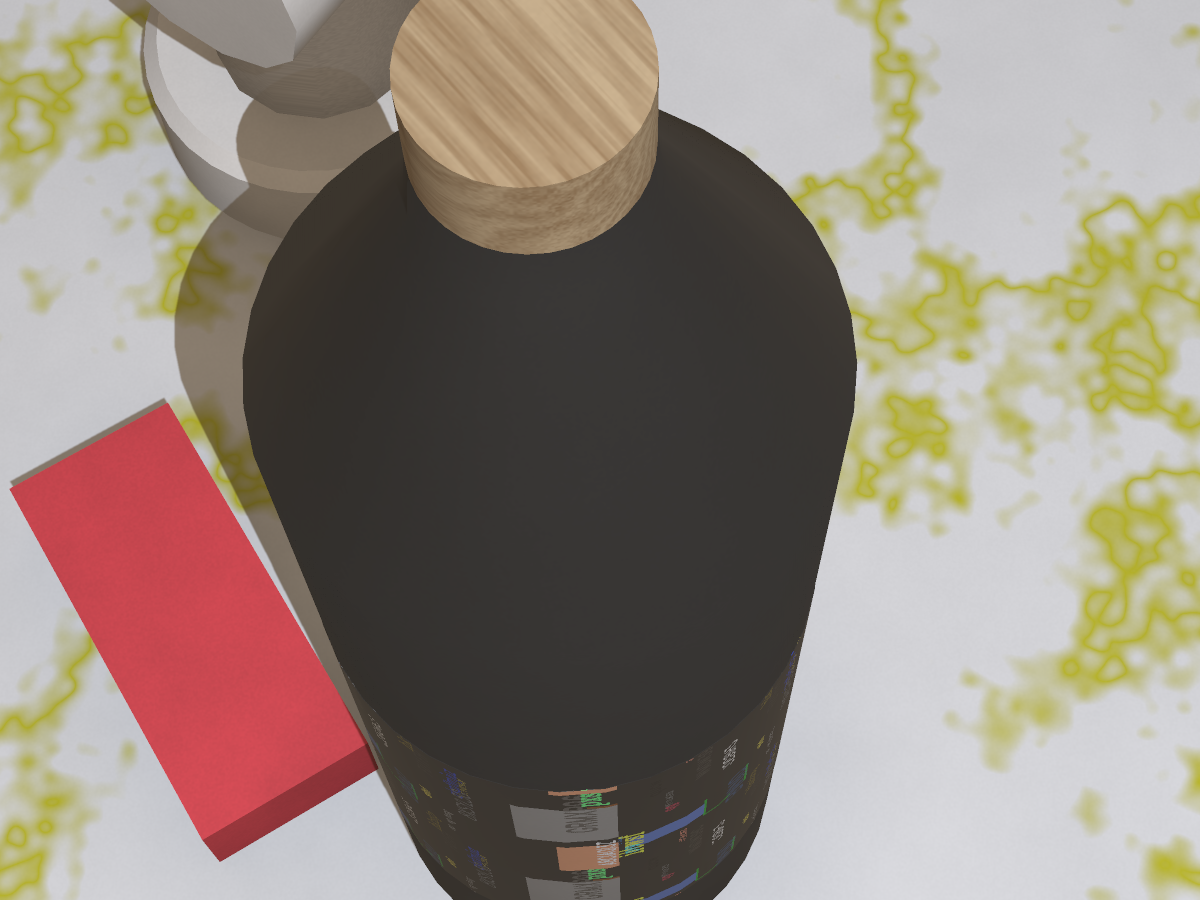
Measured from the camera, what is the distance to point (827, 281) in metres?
0.325

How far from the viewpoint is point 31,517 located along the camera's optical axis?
1.782 feet

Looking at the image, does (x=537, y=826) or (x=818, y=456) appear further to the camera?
(x=537, y=826)

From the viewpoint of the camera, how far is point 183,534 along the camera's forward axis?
54.1 cm

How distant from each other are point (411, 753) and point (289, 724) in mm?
135

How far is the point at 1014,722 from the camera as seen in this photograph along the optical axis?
1.788 ft

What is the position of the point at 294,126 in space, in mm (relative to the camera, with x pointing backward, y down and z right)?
(-569, -81, -76)

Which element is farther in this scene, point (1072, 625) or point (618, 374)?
point (1072, 625)

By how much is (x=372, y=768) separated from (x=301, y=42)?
0.170 metres

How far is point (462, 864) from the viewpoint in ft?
1.535

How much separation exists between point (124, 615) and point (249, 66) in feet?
0.447

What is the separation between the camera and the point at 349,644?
35.3cm

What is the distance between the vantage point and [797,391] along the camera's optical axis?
0.309m

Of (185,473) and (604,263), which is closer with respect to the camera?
(604,263)

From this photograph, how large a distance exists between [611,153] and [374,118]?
0.328m

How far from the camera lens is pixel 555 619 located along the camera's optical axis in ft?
1.005

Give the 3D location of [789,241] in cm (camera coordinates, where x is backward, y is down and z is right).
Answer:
(-31.5, -2.9, 2.6)

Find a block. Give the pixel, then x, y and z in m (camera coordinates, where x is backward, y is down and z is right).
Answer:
(194, 632), at (-0.532, 0.042, -0.094)
